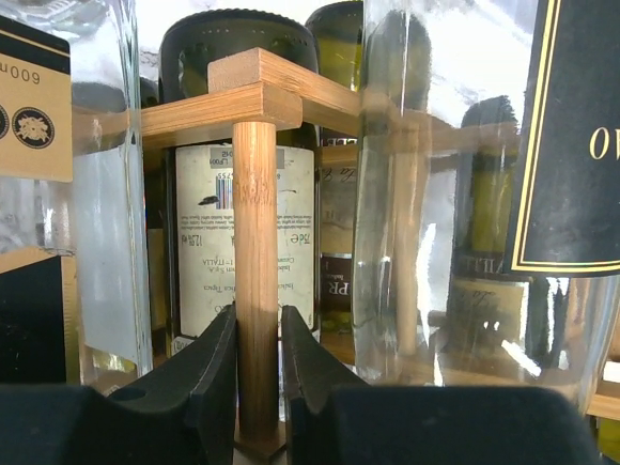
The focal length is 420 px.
### Must the jaws be moved left so they line up with the bottle near <200, 253>? (Y/N)
Y

### Along the approach direction, how far is the rack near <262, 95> past the fingertips? In inches, please. Number only.
1.0

### Estimate how much forward motion is left before the fingertips come level with the bottle near <200, 253>. In inches, please. Number only.
1.1

